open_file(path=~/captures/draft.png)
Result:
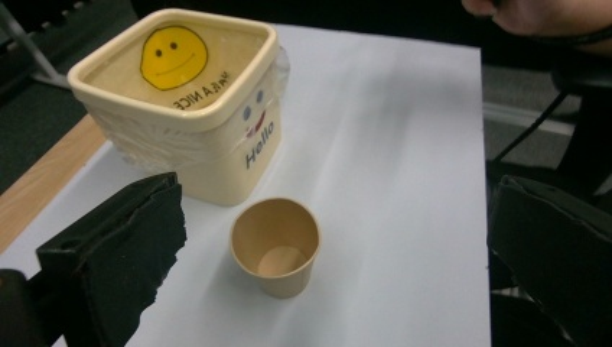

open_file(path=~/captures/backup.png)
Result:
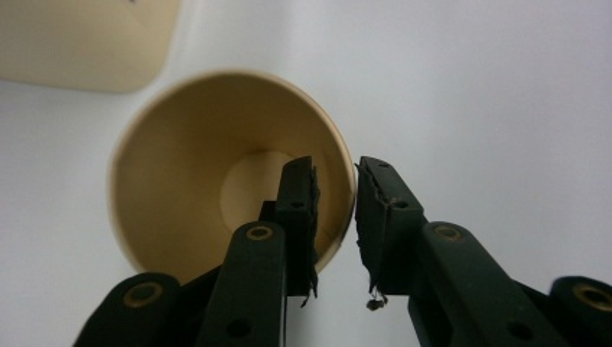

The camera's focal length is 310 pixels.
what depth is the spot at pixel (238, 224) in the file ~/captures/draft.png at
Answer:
10.5 inches
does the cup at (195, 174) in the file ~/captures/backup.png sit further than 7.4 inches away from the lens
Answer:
No
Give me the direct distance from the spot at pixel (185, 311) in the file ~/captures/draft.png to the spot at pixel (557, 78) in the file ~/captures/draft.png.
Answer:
20.0 inches
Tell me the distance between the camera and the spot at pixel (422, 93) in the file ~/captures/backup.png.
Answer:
6.9 inches
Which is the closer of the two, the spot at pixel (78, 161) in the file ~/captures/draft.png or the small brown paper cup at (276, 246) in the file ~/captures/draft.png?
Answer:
The small brown paper cup at (276, 246) in the file ~/captures/draft.png
